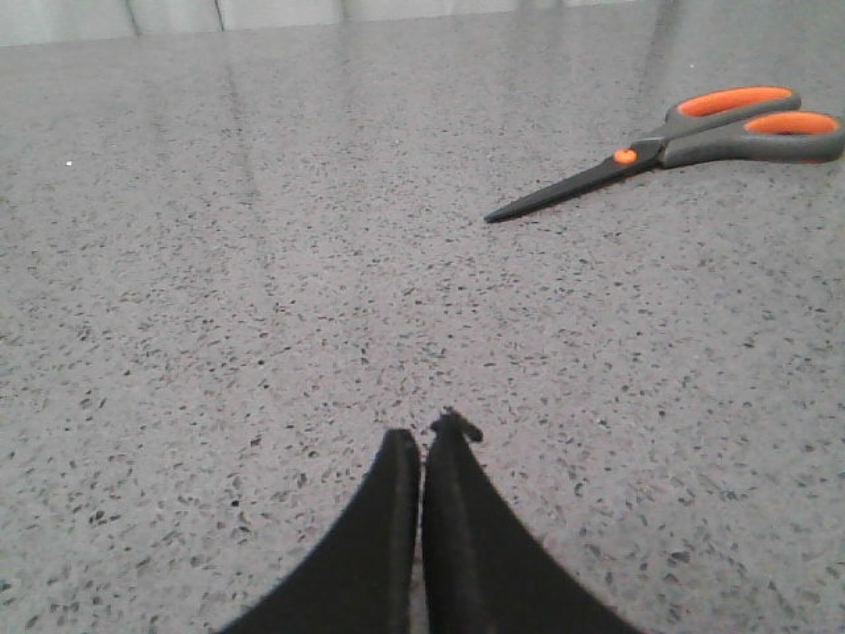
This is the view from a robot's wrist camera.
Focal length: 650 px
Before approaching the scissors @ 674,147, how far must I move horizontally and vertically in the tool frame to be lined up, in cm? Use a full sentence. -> The in-plane displacement from the gripper axis to the scissors @ 674,147 amounts to 12.1 centimeters right and 2.7 centimeters up.
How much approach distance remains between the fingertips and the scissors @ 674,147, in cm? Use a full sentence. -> The axial distance from the jaws to the scissors @ 674,147 is 21.1 centimeters.
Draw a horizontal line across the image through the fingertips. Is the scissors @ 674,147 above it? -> Yes.
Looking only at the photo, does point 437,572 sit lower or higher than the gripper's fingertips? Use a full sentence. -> In the photo, point 437,572 appears lower than the gripper's fingertips.
